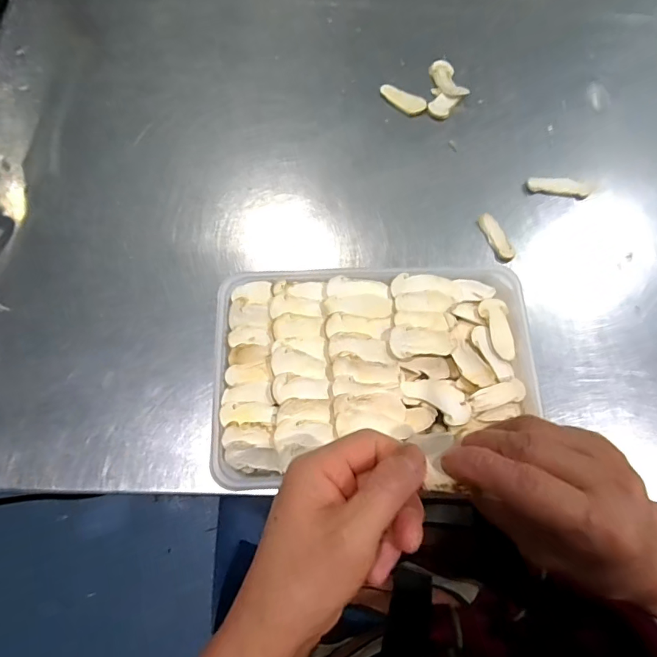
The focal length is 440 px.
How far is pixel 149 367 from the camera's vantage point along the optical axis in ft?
1.15

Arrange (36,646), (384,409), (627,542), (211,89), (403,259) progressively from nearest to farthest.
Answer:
(627,542) < (384,409) < (403,259) < (211,89) < (36,646)

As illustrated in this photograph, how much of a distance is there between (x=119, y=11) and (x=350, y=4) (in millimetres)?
243

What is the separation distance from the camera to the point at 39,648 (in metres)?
1.02

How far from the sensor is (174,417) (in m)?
0.34

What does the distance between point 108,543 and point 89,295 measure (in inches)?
37.43

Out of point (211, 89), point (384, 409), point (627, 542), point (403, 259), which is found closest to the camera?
point (627, 542)

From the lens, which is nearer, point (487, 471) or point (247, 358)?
point (487, 471)

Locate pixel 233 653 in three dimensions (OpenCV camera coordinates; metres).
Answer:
(-0.042, 0.146, 0.194)

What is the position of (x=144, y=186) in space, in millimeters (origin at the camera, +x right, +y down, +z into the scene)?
(-160, -123, 404)

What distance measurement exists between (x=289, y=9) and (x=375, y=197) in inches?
9.68

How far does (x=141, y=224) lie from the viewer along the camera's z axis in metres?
0.39

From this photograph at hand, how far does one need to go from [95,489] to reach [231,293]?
0.17 m

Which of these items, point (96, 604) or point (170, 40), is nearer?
point (170, 40)

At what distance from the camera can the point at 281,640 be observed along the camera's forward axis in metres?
0.19

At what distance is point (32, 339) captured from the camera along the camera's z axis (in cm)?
36.2

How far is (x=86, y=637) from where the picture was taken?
3.477 feet

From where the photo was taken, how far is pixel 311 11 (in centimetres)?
48.5

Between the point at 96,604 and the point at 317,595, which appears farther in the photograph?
the point at 96,604

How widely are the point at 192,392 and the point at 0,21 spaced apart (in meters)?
0.45

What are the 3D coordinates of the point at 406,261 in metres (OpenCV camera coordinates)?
(0.068, -0.056, 0.378)

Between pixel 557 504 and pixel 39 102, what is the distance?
534mm

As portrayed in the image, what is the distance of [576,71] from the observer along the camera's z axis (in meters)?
0.45
